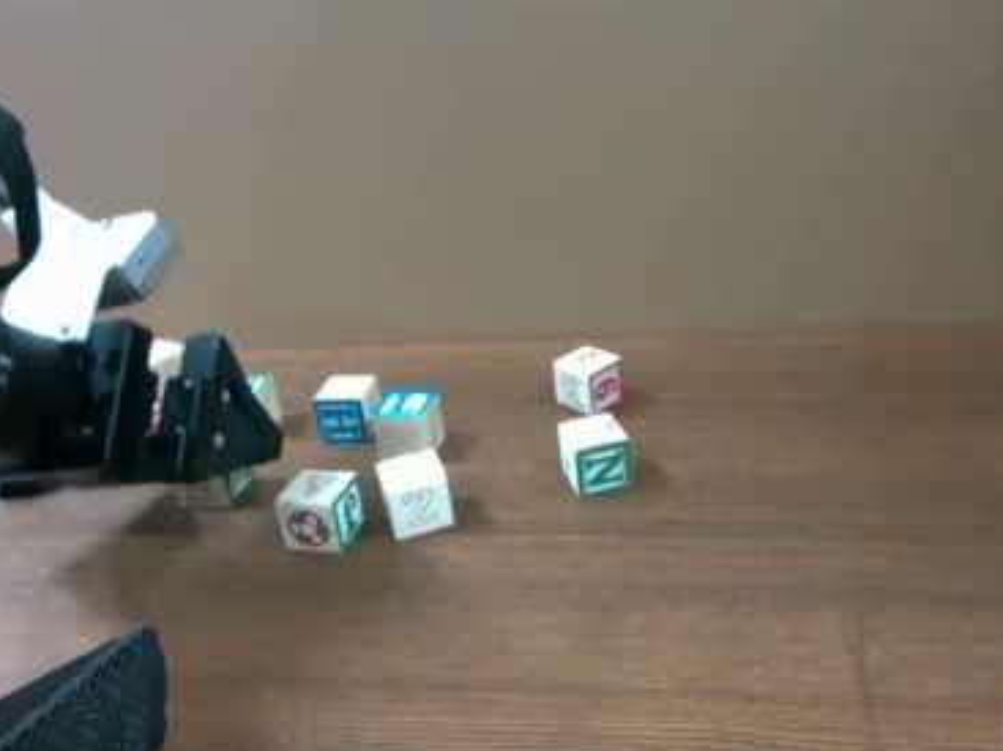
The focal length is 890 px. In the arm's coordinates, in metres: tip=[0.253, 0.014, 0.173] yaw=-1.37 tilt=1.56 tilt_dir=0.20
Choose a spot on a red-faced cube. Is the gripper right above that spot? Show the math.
Red-faced cube: at (586, 372)
Going straight down, the gripper lands: below the image
Offset right in the image ≈ -0.015 m
Offset up in the image ≈ 0.398 m
Image right, in the arm's axes = (cos(yaw), sin(yaw)) = (cos(-1.37), sin(-1.37)) = (0.199, -0.980)
Image up, in the arm's axes = (-sin(yaw), cos(yaw)) = (0.980, 0.199)
Move = offset right · image right + offset up · image up = -0.015 · (0.199, -0.980) + 0.398 · (0.980, 0.199) = (0.387, 0.094) m
Target = tip + move = (0.253, 0.014) + (0.387, 0.094) = (0.640, 0.108) m
Distance to move = √(0.387² + 0.094²) = 0.398 m
Lined up (within 0.02 m)? 0.398 ≥ 0.02, so no
